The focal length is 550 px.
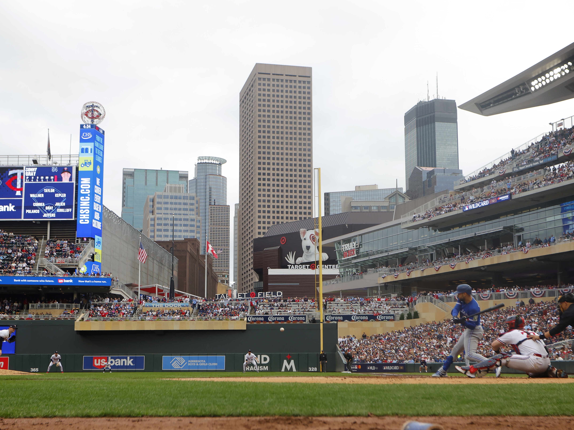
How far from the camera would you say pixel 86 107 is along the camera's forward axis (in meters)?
51.0

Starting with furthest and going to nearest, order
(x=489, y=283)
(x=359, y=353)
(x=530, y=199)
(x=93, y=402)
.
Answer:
(x=489, y=283)
(x=530, y=199)
(x=359, y=353)
(x=93, y=402)

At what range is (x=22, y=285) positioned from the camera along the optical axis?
43.1 metres

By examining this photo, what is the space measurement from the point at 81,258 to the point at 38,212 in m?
6.67

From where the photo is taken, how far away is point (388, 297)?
56.2 m

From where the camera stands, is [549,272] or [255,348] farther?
[549,272]

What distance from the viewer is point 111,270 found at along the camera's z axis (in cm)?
6271

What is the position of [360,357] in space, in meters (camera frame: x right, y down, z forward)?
(4.76, 9.27, 35.66)

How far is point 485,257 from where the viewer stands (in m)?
48.1

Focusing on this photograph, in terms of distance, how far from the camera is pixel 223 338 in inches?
1552

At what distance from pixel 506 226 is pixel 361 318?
1758cm

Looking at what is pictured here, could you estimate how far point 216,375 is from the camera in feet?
83.8

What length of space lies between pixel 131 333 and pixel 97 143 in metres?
19.1

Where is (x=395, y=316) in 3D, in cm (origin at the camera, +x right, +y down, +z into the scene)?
(850, 796, 4310)

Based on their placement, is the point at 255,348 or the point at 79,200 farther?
the point at 79,200

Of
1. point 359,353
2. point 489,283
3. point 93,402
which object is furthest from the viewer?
point 489,283

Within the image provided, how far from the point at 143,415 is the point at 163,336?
3335 cm

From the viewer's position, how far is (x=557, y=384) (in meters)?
10.6

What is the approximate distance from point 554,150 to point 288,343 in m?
29.3

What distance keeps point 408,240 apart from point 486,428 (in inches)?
2246

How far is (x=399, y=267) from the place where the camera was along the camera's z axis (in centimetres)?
6063

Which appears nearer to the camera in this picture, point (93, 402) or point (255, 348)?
point (93, 402)

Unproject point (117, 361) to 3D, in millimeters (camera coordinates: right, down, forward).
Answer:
(-12039, 10413, 38627)
